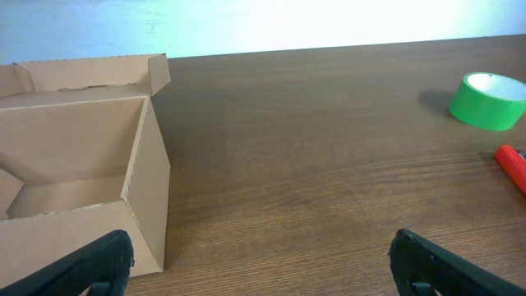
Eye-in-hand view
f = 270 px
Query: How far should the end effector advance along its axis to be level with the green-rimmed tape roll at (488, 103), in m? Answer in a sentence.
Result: In the gripper's forward direction, the gap from the tips to the green-rimmed tape roll at (488, 103) measures 0.294 m.
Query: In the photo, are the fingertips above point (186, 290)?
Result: Yes.
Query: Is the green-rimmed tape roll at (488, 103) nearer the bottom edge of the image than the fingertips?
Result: No.
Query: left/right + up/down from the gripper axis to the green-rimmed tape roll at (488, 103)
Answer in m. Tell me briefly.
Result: You'd move 0.318 m to the right and 0.034 m down.
